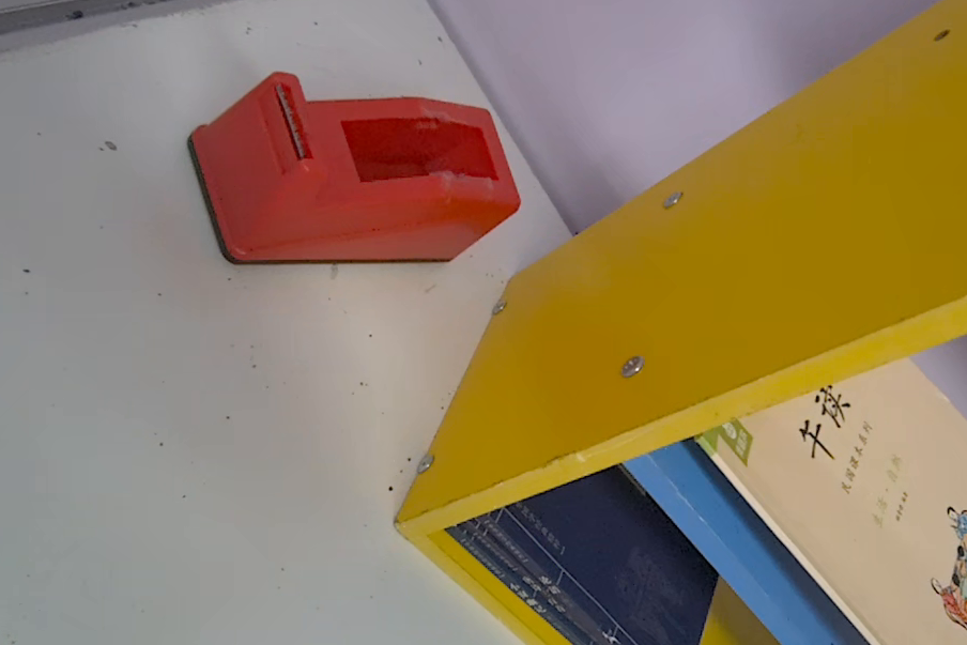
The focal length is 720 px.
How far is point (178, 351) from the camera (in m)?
0.31
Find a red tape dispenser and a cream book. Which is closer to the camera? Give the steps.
Red tape dispenser: at (324, 179), depth ≈ 31.4 cm
Cream book: at (945, 557), depth ≈ 35.7 cm
Compare the depths: 31.4 < 35.7
Answer: red tape dispenser
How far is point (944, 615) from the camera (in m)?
0.34
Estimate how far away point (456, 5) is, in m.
0.56
